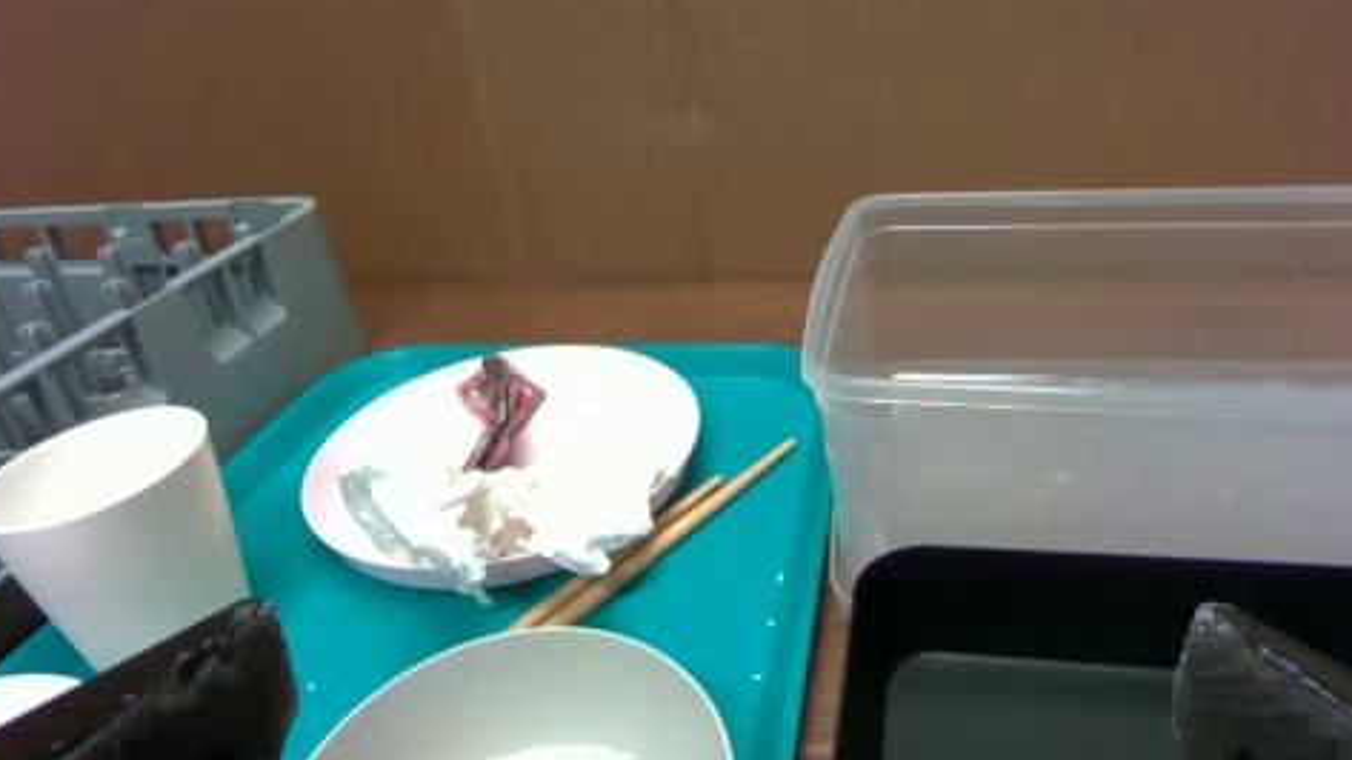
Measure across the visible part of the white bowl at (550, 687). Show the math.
True size ~ 11.7 cm
Edges: (335, 730), (724, 730)
Apparent size = 724 - 335 = 389 px
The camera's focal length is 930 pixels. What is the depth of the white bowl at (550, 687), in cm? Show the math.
Depth = focal length * true size / apparent size = 930 * 11.7 / 389 = 28.0 cm
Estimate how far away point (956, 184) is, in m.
0.59
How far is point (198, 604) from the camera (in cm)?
34.8
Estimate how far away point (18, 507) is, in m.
0.33
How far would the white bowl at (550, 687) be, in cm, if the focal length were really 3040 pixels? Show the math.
Depth = focal length * true size / apparent size = 3040 * 11.7 / 389 = 91.4 cm
